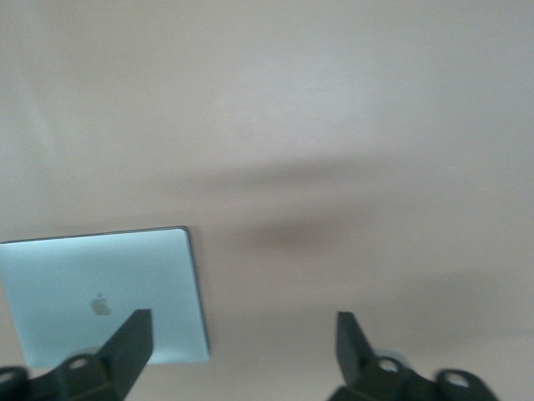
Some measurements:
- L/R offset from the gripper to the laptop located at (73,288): 27.9 centimetres left
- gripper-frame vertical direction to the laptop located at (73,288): down
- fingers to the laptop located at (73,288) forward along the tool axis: 30.6 centimetres
